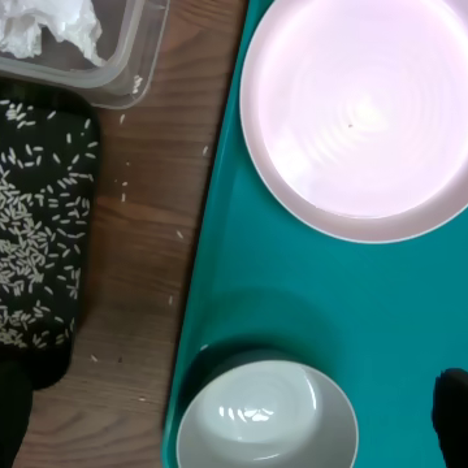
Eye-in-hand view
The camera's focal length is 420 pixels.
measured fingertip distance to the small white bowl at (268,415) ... 25.0 centimetres
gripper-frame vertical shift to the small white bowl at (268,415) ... down: 19.2 centimetres
